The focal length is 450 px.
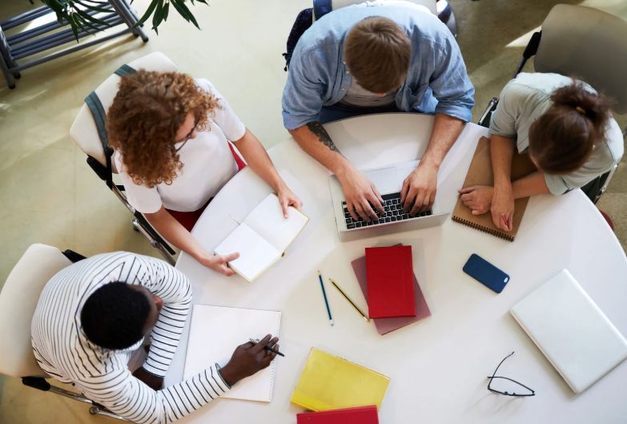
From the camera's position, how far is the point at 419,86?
154 cm

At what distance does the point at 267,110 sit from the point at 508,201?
1571mm

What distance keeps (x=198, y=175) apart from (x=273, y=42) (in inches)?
60.4

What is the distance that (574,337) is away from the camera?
1191mm

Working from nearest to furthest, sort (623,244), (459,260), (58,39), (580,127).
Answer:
(580,127) → (459,260) → (623,244) → (58,39)

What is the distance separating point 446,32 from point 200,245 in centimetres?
100

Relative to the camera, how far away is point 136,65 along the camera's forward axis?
59.9 inches

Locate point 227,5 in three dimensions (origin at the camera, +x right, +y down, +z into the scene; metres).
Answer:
(-0.54, -1.31, 2.84)

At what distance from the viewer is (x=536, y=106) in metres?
1.32

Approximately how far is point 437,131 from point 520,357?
71 centimetres

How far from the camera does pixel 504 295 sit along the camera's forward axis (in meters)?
1.28

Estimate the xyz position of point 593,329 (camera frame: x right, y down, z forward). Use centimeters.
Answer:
(74, 31, 119)

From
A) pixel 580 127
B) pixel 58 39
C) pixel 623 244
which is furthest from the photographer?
pixel 58 39

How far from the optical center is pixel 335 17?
139 cm

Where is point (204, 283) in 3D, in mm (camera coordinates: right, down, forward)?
(-326, 213, 1341)

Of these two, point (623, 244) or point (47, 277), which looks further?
point (623, 244)

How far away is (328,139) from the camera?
146 centimetres

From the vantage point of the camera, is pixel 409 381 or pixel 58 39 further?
pixel 58 39

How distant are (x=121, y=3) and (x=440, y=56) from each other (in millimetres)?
2032

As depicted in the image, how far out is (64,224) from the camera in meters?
2.35

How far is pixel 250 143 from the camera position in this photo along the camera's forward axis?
1492 mm

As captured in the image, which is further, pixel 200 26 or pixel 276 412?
pixel 200 26

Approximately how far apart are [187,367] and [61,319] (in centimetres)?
35
